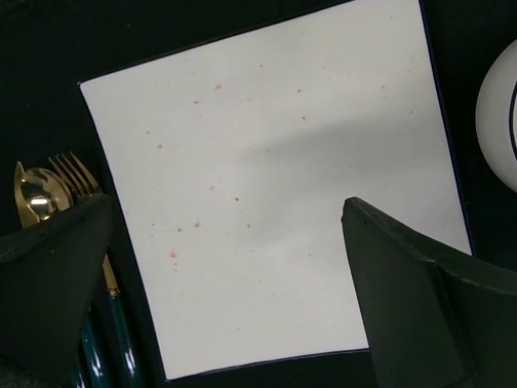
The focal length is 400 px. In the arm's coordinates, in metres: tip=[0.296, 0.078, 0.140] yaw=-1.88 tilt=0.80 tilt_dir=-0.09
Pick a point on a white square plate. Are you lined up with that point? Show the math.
White square plate: pixel (239, 139)
Where the gripper would land if lowered vertically: (271, 168)
Gap right in the image ≈ -0.021 m
Gap up in the image ≈ 0.019 m
Image right, in the arm's axes = (cos(yaw), sin(yaw)) = (cos(-1.88), sin(-1.88)) = (-0.304, -0.953)
Image up, in the arm's axes = (-sin(yaw), cos(yaw)) = (0.953, -0.304)
Move = gap right * image right + gap up * image up = -0.021 * (-0.304, -0.953) + 0.019 * (0.953, -0.304) = (0.024, 0.014) m
Target = tip + move = (0.296, 0.078) + (0.024, 0.014) = (0.320, 0.092) m
Distance to move = sqrt(0.024^2 + 0.014^2) = 0.028 m
Lined up (within 0.02 m)? 0.028 >= 0.02, so no
